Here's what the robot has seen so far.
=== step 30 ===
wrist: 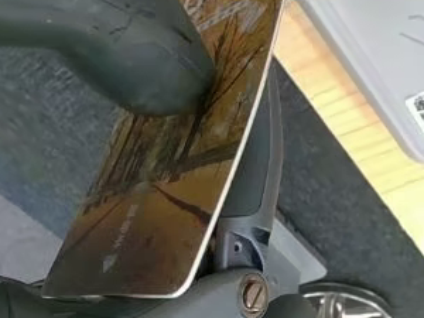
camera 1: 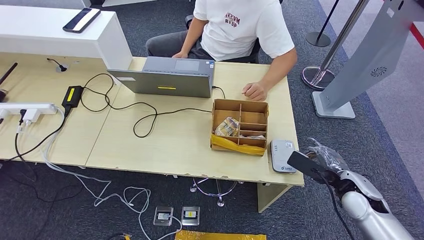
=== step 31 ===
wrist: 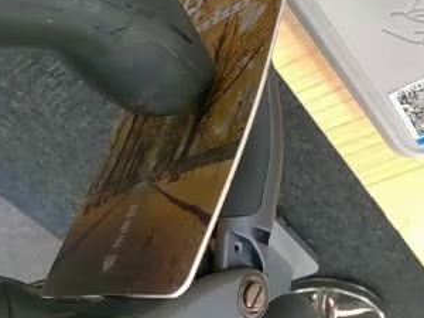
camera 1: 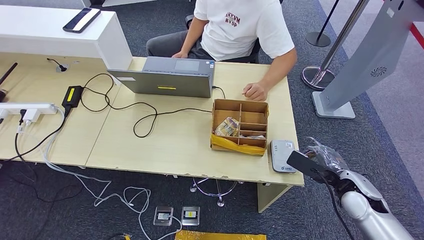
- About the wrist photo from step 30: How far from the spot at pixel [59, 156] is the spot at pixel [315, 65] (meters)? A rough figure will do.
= 1.3
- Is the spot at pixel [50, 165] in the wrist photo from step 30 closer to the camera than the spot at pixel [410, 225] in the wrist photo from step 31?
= Nope
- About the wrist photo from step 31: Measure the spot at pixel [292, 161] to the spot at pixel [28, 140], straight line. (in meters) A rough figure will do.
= 0.6
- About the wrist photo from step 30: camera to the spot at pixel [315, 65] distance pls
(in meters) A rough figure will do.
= 0.2
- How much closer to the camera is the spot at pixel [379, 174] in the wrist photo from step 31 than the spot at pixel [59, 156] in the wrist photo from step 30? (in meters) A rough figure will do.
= 1.1
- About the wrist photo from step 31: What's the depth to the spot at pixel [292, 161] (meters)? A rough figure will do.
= 1.3
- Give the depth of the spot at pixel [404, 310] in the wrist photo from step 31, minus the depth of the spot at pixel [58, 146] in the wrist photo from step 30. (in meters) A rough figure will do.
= 0.3
